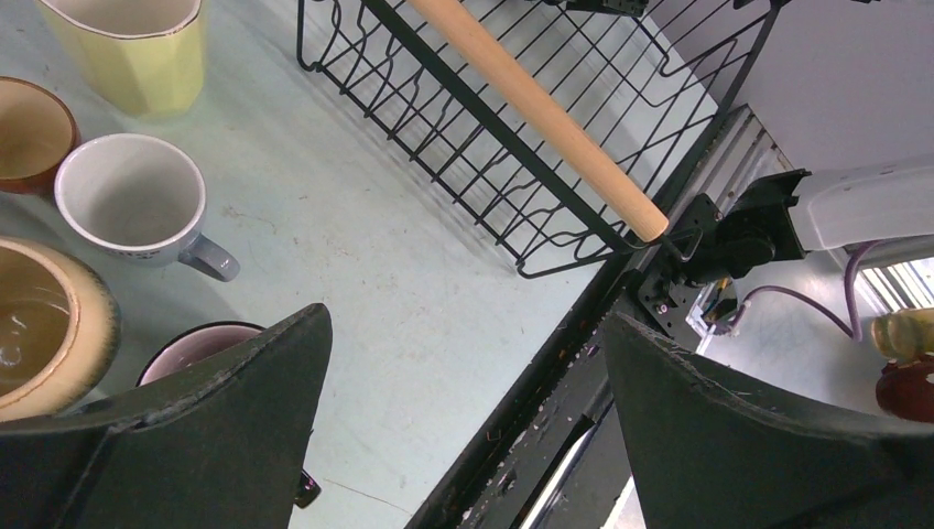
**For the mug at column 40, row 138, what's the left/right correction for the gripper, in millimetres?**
259 millimetres to the left.

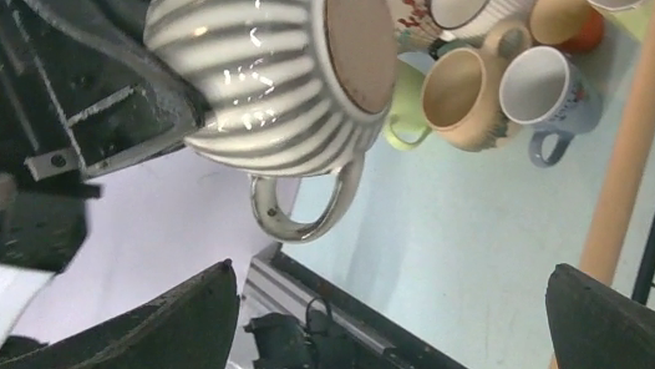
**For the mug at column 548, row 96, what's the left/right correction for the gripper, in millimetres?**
136 millimetres to the right.

